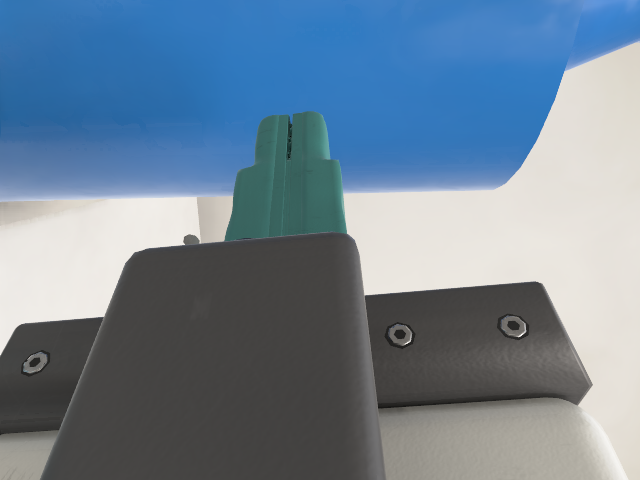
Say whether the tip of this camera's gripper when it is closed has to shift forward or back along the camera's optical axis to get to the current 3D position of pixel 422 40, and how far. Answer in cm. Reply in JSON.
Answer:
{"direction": "forward", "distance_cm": 7.8}

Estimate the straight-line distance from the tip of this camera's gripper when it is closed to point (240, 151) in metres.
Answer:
0.150

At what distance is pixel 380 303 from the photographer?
0.244 ft

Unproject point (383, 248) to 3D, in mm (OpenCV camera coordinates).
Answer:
(164, 22, 1123)

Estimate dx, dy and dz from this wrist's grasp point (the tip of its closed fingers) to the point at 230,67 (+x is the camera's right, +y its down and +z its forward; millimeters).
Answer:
(-43, -66, 93)

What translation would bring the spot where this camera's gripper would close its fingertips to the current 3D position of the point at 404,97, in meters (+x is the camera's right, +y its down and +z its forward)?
(0.058, -0.051, 0.100)

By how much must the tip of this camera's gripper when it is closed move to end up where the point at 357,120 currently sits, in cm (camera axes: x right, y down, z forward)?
(3.2, -4.1, 11.4)

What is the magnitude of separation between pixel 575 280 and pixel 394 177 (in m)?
0.989

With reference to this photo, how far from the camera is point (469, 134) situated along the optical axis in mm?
275

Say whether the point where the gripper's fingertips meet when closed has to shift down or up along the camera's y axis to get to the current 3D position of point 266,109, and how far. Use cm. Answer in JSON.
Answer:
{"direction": "up", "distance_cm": 4.7}

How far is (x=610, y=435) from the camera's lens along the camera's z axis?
1191 mm

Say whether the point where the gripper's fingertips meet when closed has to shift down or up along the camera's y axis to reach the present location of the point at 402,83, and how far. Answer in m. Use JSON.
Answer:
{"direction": "up", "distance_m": 0.057}

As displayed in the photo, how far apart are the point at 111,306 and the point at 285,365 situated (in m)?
0.023

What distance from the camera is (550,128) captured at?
1026 mm

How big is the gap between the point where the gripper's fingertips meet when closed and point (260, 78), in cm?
11.7

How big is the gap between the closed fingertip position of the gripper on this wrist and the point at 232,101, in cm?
12.7

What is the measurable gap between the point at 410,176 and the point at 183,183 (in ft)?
0.573

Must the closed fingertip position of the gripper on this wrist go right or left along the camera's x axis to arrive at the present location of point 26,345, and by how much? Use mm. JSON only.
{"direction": "left", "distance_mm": 43}

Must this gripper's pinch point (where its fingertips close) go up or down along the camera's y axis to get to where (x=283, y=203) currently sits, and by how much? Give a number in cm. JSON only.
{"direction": "down", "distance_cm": 2.3}

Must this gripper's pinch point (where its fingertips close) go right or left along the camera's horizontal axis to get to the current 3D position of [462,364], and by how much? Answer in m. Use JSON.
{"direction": "right", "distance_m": 0.030}
